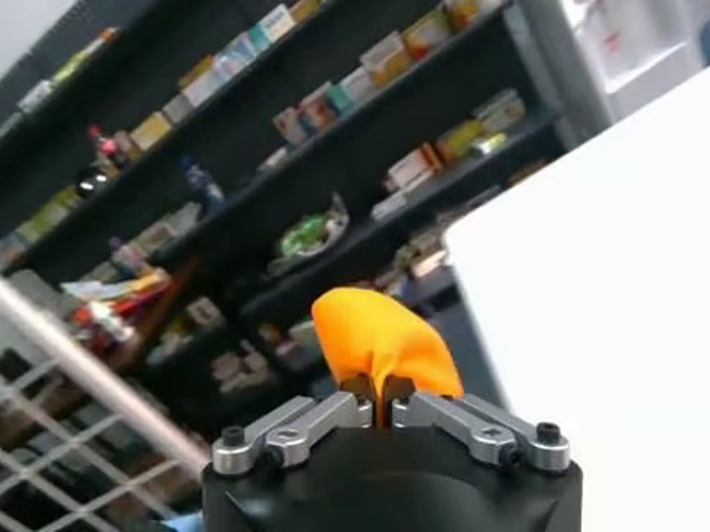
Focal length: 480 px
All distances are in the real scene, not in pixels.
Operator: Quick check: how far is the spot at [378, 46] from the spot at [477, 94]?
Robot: ~0.42 m
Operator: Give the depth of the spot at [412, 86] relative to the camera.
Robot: ~1.74 m
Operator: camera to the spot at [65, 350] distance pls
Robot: ~0.27 m
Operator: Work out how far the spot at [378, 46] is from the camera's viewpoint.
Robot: ~1.61 m
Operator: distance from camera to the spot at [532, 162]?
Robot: ~1.83 m
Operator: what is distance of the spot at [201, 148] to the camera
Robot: ~1.84 m
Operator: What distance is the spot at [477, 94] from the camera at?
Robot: ~1.75 m
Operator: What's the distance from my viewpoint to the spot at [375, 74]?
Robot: ~1.65 m
